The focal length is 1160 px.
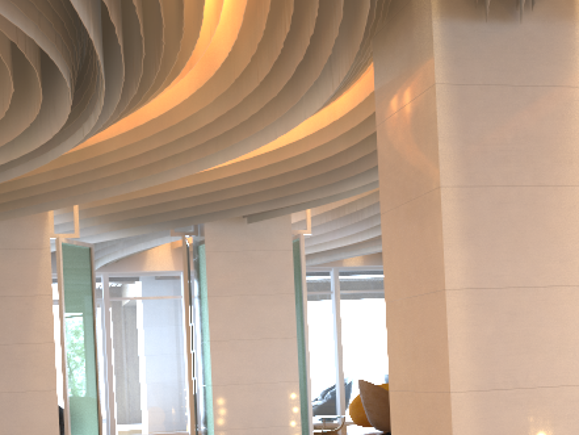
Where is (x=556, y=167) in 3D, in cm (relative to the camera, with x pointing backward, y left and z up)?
(-728, -167, 31)

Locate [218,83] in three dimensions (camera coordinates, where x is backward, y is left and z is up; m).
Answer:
(-10.37, 0.60, 1.14)

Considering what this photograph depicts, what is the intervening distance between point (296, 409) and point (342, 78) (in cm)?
867

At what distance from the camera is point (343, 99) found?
11.7m

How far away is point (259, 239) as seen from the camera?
16.6 meters

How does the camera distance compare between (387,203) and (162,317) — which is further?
(162,317)

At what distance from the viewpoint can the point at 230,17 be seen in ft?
30.3

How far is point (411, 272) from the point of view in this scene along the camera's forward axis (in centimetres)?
764

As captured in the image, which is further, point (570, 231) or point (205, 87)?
point (205, 87)

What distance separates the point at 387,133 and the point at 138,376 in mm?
16375

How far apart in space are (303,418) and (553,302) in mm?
10275

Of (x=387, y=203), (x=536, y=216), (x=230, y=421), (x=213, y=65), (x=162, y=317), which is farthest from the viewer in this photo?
(x=162, y=317)

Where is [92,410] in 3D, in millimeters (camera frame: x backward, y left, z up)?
(-16787, 2837, -2778)

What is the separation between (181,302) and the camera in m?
24.0

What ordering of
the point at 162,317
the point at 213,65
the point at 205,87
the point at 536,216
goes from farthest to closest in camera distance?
the point at 162,317 > the point at 205,87 > the point at 213,65 > the point at 536,216

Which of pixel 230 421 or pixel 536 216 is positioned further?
pixel 230 421

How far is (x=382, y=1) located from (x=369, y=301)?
17761mm

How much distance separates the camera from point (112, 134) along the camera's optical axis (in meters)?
12.4

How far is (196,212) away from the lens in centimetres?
1611

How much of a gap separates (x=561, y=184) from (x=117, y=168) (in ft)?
22.4

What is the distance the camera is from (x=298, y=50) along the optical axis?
873 cm

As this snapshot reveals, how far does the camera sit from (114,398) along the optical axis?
2344 centimetres

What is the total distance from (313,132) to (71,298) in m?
5.59
